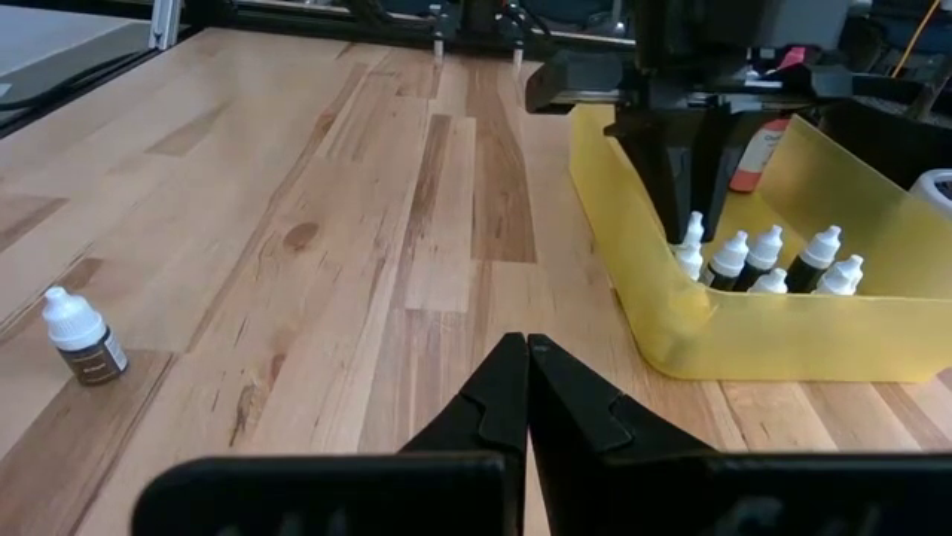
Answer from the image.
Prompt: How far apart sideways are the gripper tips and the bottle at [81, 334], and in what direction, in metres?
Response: left 0.174 metres

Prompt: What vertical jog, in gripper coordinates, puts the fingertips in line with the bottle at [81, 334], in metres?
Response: down 0.037 metres

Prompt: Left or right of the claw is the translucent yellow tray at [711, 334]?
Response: right

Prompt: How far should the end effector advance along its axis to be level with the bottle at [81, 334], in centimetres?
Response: approx. 7.7 centimetres

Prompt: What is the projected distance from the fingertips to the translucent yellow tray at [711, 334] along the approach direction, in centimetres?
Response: approx. 10.6 centimetres

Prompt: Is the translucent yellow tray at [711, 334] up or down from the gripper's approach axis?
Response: down

